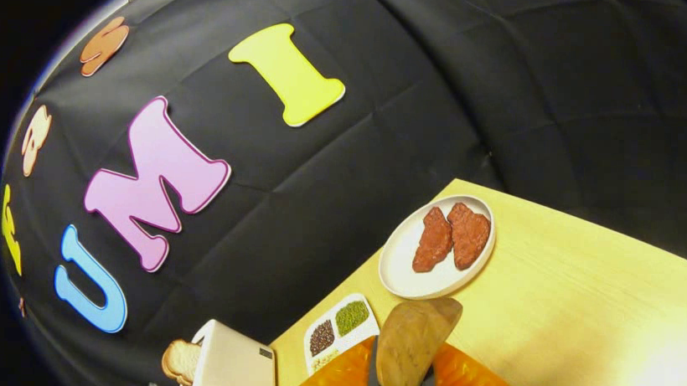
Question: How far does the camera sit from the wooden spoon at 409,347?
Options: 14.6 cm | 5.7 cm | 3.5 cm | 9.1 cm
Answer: 9.1 cm

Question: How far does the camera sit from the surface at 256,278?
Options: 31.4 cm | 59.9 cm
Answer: 59.9 cm

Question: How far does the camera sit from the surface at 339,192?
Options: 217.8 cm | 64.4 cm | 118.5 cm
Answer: 64.4 cm

